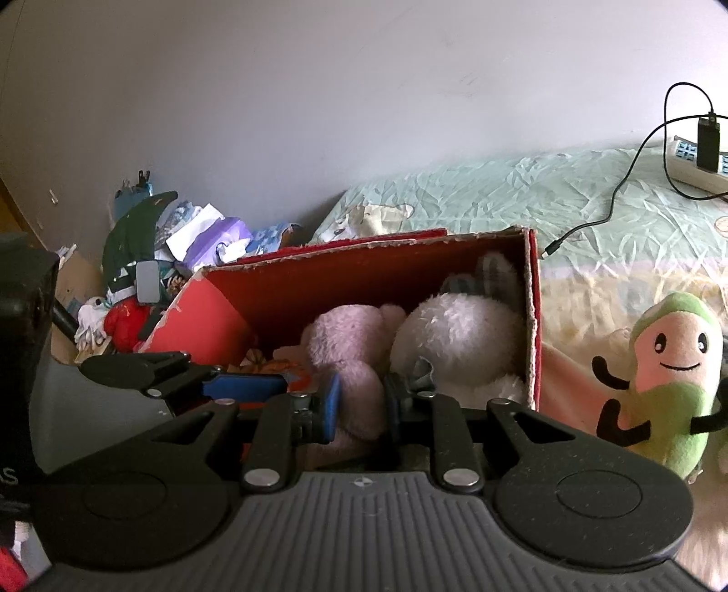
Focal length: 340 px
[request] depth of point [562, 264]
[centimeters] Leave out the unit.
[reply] 30.4
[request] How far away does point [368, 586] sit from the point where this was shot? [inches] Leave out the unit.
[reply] 1.3
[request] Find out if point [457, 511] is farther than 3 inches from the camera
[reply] no
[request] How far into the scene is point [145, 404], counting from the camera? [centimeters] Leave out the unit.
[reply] 11.8
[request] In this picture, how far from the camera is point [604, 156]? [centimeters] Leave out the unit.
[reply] 40.2
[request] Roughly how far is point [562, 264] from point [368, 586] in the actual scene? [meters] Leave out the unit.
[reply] 0.345
